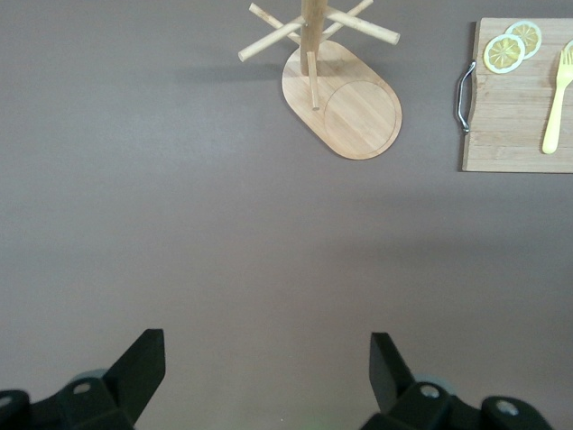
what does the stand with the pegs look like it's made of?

it looks like it's made of light-colored wood.

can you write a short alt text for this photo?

a robot gripper over a gray surface with a wooden peg stand and a board holding lemon slices and a fork.

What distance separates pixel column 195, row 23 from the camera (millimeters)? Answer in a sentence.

Pixel column 195, row 23 sits about 570 mm away.

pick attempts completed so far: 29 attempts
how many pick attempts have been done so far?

29 attempts have been completed so far.

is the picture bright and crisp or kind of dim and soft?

it's a bit dim and soft, with fairly even lighting.

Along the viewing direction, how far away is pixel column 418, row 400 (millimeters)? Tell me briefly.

About 100 mm from the camera.

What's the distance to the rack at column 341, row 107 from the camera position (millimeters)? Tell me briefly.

Roughly 574 mm from the viewpoint.

